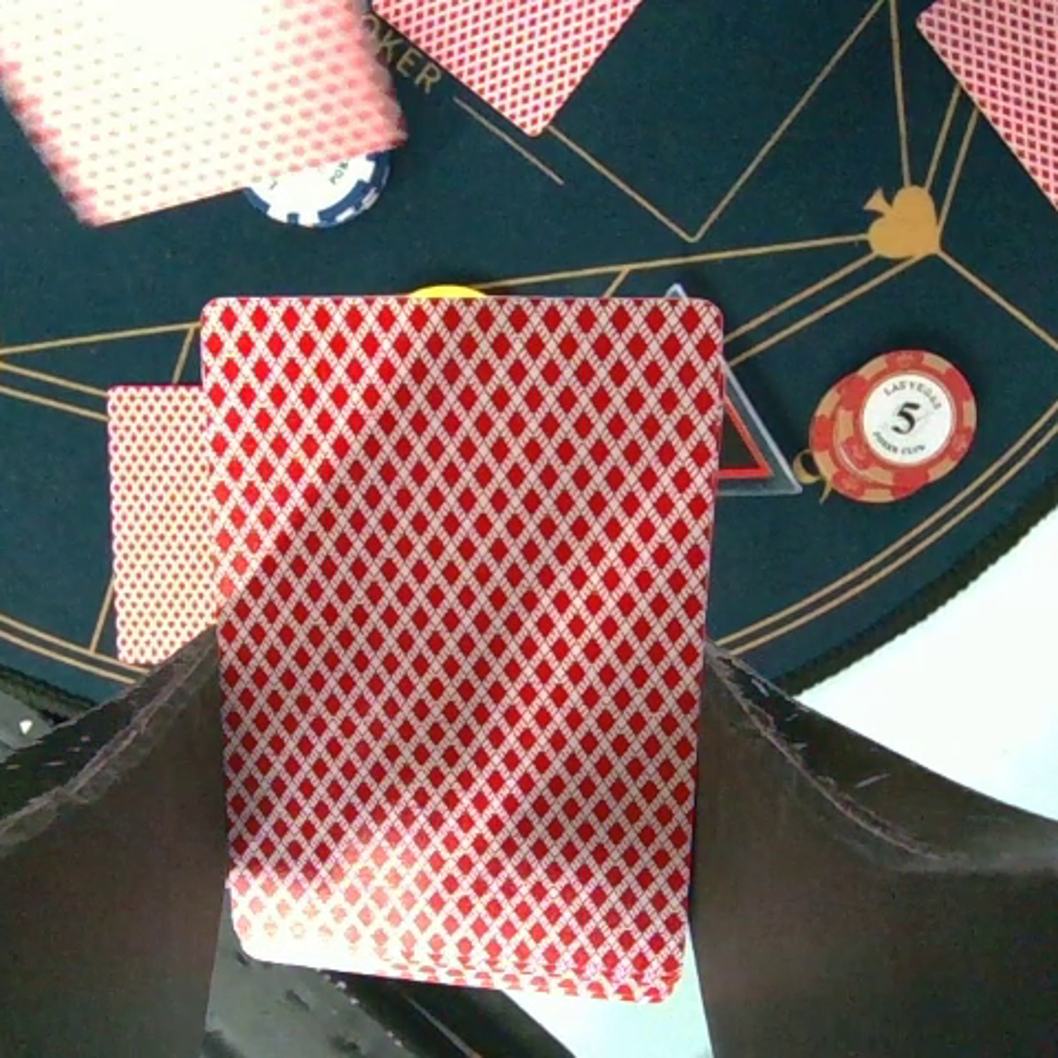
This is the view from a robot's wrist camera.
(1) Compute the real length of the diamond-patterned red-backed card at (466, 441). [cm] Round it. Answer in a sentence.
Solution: It's 9 cm long.
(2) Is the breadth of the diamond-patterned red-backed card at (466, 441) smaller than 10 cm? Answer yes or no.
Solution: yes
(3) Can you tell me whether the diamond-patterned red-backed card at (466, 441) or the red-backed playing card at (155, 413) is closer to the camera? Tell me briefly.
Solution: Closer: the diamond-patterned red-backed card
